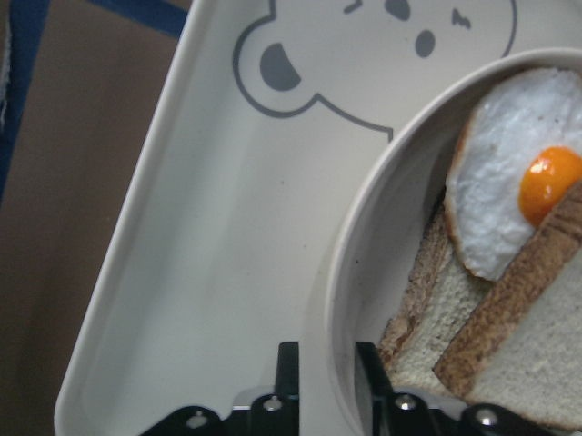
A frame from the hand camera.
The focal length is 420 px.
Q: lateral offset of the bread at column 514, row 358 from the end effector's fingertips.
Right 7 cm.
